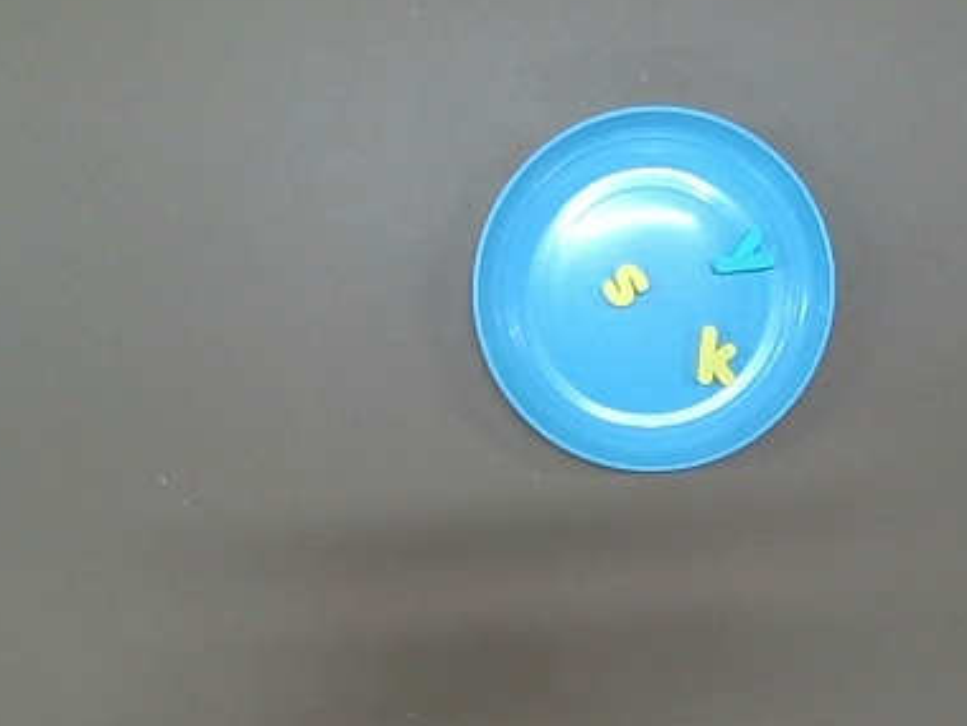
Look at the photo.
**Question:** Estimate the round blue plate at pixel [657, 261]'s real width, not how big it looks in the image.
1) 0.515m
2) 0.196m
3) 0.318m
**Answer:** 2) 0.196m

